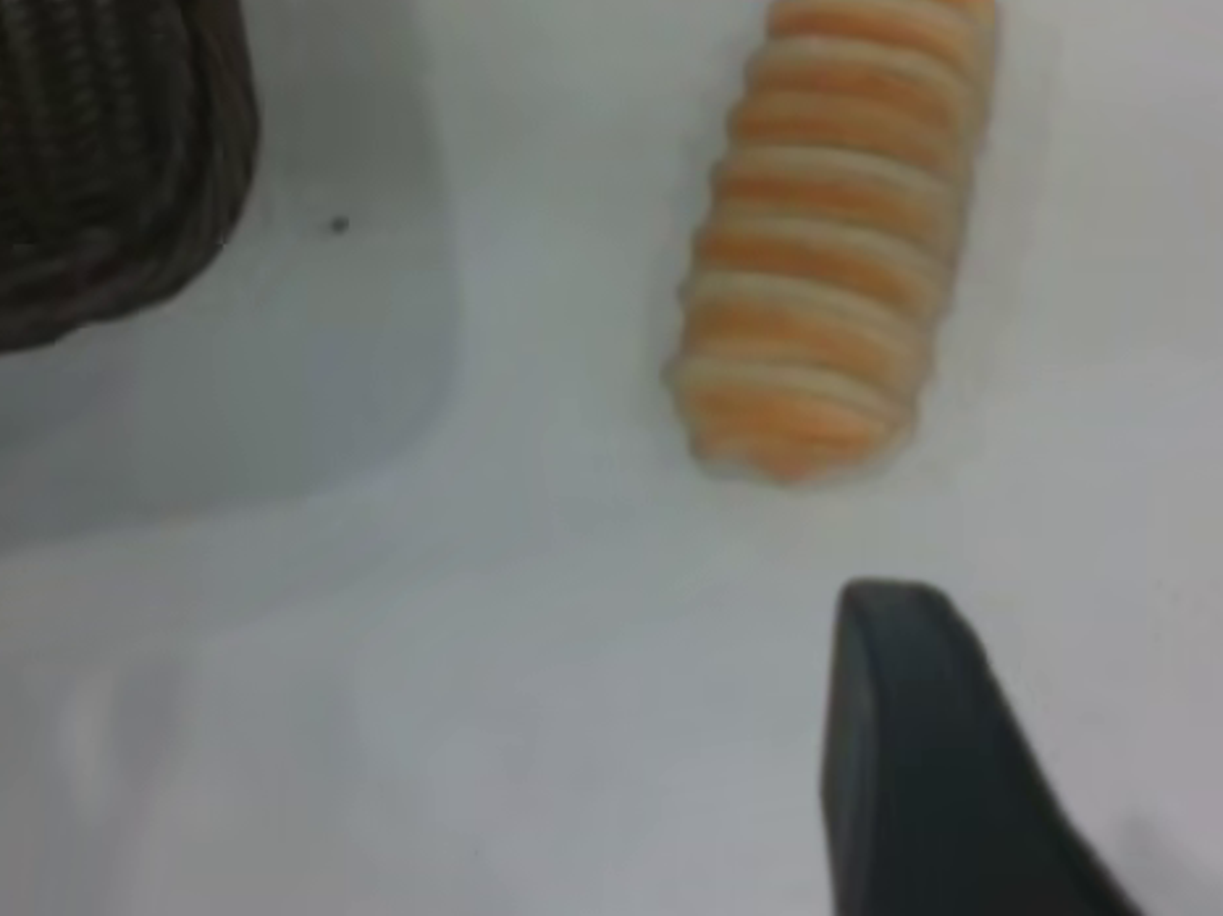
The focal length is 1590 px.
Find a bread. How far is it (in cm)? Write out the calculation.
Location: (841, 208)
Opposite edges: (716, 175), (962, 242)
Apparent size = sqrt((962 - 716)**2 + (242 - 175)**2) = 255 px
True size ~ 6.2 cm
Depth = focal length * true size / apparent size = 1590 * 6.2 / 255 = 38.7 cm
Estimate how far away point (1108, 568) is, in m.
0.38
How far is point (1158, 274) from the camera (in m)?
0.41
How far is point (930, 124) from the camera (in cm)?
39.1
